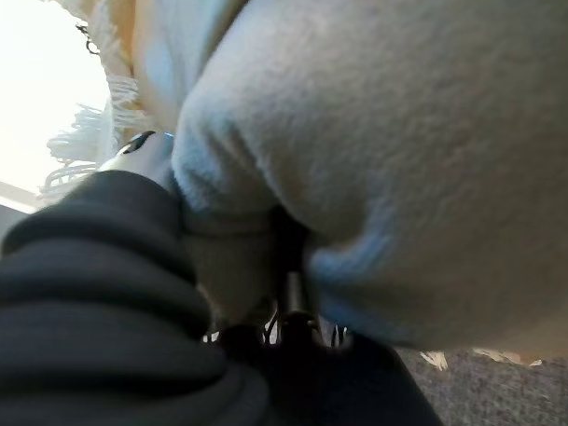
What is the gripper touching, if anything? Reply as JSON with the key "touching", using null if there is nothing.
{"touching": "soft pale fabric item"}

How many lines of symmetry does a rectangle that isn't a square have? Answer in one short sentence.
It has two lines of symmetry.

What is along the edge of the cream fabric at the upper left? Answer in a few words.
A fringe of loose threads

Quick one: depth of the spot at pixel 385,159 in centimeters? Reply in plain English.
About 5.3 cm from the camera.

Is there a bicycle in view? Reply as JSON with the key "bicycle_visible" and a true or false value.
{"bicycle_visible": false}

